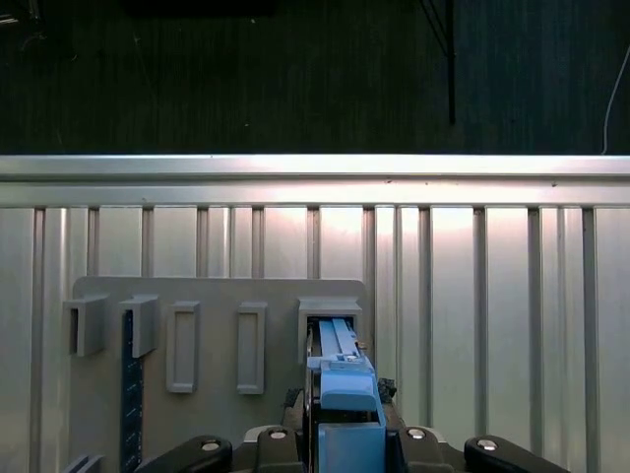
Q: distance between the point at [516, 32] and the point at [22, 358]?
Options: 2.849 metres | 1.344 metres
1.344 metres
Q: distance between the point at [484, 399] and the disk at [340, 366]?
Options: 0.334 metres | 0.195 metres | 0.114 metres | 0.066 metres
0.195 metres
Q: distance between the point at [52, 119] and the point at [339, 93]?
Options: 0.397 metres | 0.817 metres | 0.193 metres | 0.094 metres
0.817 metres
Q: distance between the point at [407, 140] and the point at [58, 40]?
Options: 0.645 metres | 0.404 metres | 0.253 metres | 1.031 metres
1.031 metres
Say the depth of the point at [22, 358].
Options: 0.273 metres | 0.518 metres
0.273 metres
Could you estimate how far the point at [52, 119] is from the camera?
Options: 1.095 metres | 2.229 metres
1.095 metres
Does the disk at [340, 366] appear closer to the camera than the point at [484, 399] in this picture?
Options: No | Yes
Yes
